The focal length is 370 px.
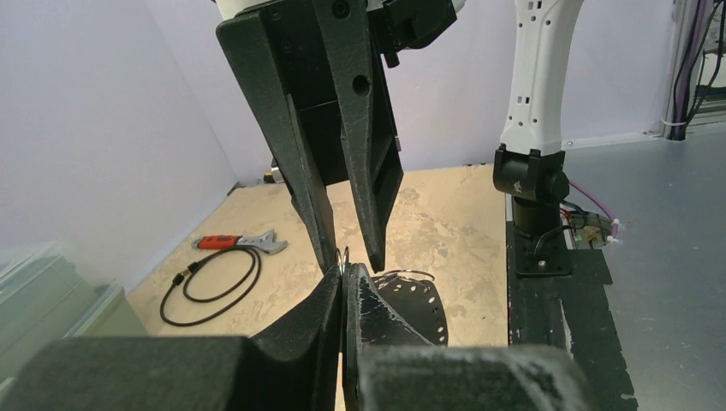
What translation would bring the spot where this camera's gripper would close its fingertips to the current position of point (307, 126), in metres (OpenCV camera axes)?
(-0.022, -0.065, 0.034)

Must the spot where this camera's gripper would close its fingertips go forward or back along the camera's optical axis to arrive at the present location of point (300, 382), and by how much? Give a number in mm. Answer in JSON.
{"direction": "back", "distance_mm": 98}

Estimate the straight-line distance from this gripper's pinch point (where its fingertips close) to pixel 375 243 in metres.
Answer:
0.018

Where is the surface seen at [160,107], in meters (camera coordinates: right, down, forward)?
(-0.489, -0.237, 0.857)

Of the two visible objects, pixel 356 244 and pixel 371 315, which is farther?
pixel 356 244

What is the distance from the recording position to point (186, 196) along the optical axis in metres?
0.909

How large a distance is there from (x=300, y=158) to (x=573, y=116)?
72.5cm

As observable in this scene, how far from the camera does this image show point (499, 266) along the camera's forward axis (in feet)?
1.750

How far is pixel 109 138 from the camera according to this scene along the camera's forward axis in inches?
29.10

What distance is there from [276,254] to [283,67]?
1.881 ft

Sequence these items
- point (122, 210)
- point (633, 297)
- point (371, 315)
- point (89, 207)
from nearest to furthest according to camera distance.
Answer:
point (371, 315) < point (633, 297) < point (89, 207) < point (122, 210)

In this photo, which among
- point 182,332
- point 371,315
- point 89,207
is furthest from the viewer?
point 89,207

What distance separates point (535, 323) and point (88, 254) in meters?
0.775

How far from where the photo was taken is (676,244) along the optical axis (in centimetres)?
47.2

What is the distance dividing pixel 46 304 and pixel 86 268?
0.816ft

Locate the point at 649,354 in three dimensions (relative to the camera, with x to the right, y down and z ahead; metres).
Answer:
(0.287, 0.148, 0.371)

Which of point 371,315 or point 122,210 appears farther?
point 122,210

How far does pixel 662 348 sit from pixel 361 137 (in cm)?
40.9

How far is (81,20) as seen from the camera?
703 mm

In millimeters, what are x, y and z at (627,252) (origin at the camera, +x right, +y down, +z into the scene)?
(342, 58, 483)

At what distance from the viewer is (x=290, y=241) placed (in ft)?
2.404

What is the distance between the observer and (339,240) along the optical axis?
0.693 metres

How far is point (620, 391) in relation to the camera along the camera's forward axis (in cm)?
35.0

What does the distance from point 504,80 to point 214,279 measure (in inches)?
26.74

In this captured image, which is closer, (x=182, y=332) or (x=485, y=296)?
(x=485, y=296)

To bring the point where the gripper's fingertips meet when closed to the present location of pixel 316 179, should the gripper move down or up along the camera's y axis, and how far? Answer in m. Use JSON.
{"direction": "up", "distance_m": 0.038}

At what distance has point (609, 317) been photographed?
0.415 meters
